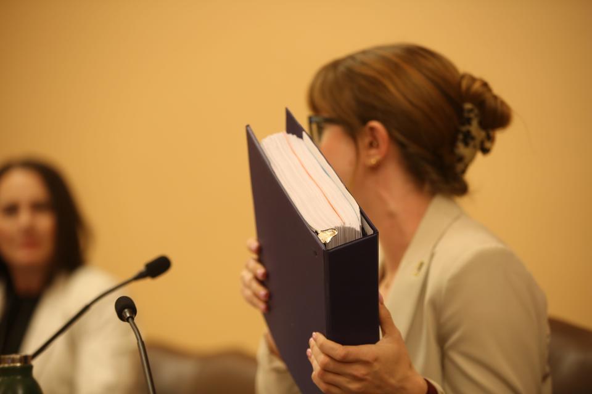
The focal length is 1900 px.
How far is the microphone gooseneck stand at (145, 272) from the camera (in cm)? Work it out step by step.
Edge pixels: (30, 355), (171, 262)
True size ≈ 19.5 cm
Apparent size = √((171 − 30)² + (355 − 262)²) = 169 px
Depth = focal length × true size / apparent size = 1900 × 19.5 / 169 = 219.2 cm
